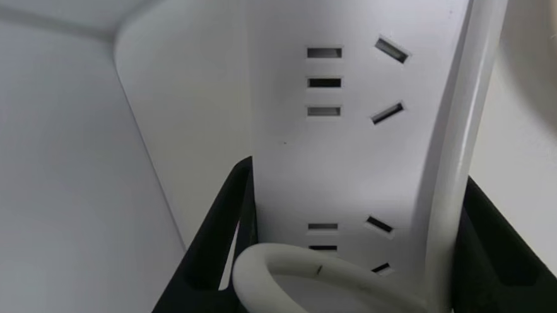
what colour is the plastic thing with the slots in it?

white or light grey

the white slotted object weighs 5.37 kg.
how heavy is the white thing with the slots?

the white slotted object weighs 5.37 kg.

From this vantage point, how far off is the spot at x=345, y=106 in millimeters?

About 89 mm

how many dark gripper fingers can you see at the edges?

two

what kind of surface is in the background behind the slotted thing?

a plain, pale surface

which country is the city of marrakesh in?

morocco

